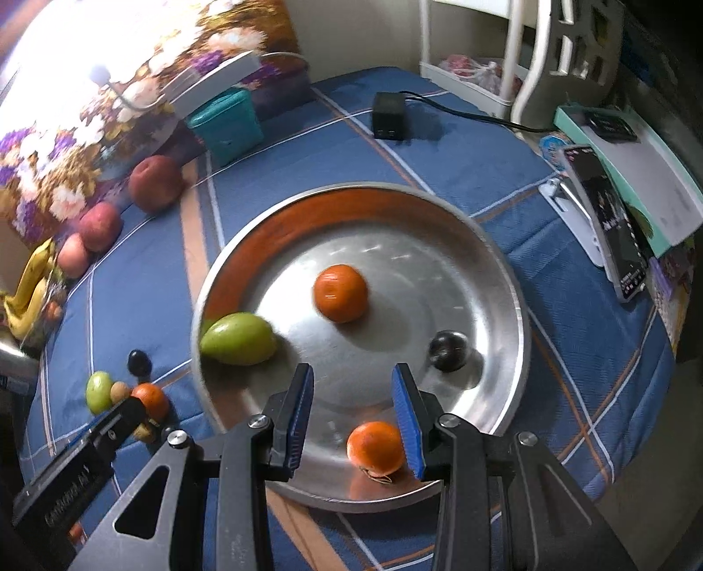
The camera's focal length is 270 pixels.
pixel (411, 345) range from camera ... 18.5 cm
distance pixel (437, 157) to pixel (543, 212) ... 12.8 cm
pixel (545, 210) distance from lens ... 21.5 cm
